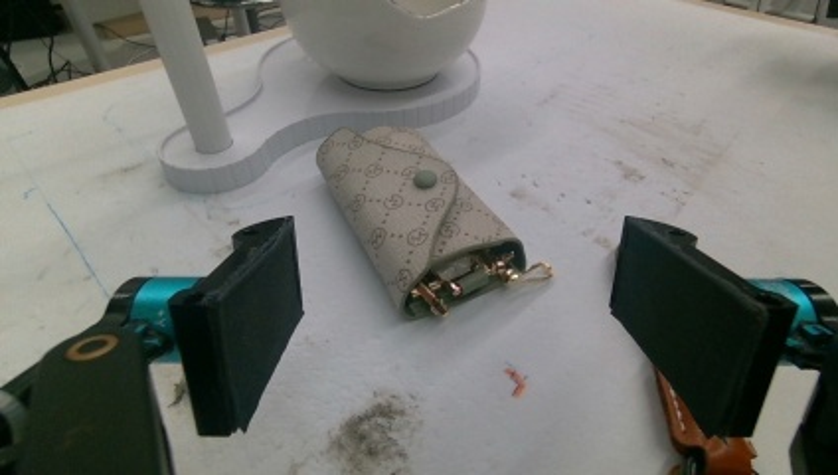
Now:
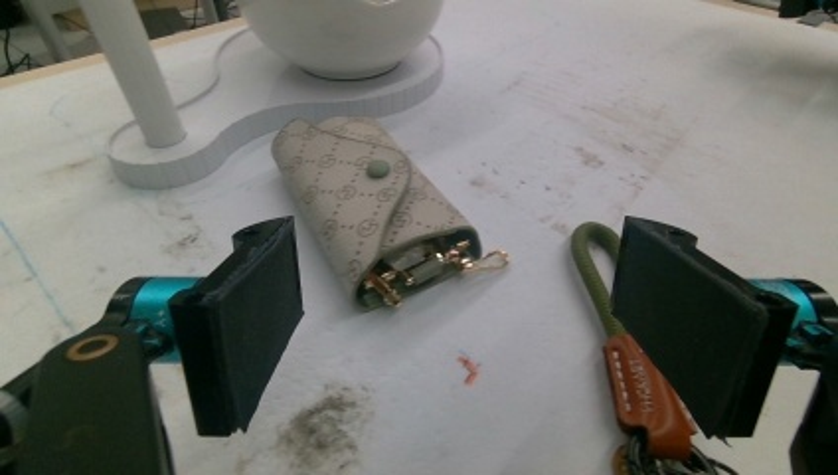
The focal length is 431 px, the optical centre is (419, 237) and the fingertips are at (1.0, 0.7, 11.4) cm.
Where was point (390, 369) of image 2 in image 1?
[438, 378]
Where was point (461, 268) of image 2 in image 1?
[506, 279]
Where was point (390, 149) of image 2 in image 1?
[435, 159]
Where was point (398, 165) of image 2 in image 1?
[445, 175]
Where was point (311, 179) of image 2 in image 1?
[358, 187]
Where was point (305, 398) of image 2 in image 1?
[354, 404]
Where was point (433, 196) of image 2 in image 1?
[479, 208]
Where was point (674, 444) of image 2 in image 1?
[734, 467]
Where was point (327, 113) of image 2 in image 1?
[368, 123]
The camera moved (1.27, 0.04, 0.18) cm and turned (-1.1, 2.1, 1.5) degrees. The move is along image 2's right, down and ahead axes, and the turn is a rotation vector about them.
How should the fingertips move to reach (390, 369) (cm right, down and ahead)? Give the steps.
Match in image 1: (438, 378)
Lens distortion: small
Without the rotation = (438, 378) rotated by (1.1, -2.1, -1.5) degrees = (426, 368)
Parallax in x = 426 - 390 = 36 px
Pixels from centre = 426 - 419 = 7 px
Depth = (focal length * move right - pixels from centre * move ahead) / parallax = (431 * 1.27 - 7 * 0.18) / 36 = (547.37 - 1.26) / 36 = 546.11 / 36 = 15.2 cm
Right of the camera = (x - centre x) * depth / focal length = (390 - 419) * 15.2 / 431 = -1.0 cm
Down from the camera = (y - centre y) * depth / focal length = (369 - 237) * 15.2 / 431 = 4.7 cm
Offset = (right, down, depth) - fingertips = (-1.0, 4.7, 15.2) - (1.0, 0.7, 11.4) = (-2.0, 4.0, 3.8) cm
Would closing now pinch that exact spot? no
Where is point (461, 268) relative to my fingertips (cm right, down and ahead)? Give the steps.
Match in image 1: (506, 279)
Lens distortion: small
Without the rotation = (506, 279) rotated by (1.1, -2.1, -1.5) degrees = (490, 268)
Parallax in x = 490 - 461 = 29 px
Pixels from centre = 490 - 419 = 71 px
Depth = (focal length * move right - pixels from centre * move ahead) / parallax = (431 * 1.27 - 71 * 0.18) / 29 = (547.37 - 12.78) / 29 = 534.59 / 29 = 18.4 cm
Right of the camera = (x - centre x) * depth / focal length = (461 - 419) * 18.4 / 431 = 1.8 cm
Down from the camera = (y - centre y) * depth / focal length = (268 - 237) * 18.4 / 431 = 1.3 cm
Offset = (right, down, depth) - fingertips = (1.8, 1.3, 18.4) - (1.0, 0.7, 11.4) = (0.8, 0.6, 7.0) cm
Would closing now pinch that exact spot? no
